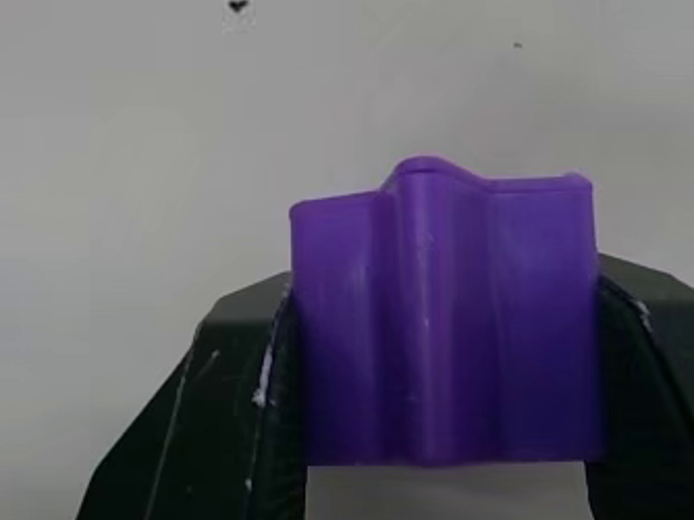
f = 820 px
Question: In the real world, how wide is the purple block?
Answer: Best guess: 30 mm.

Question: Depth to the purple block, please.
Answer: It's roughly 76 mm from the lens.

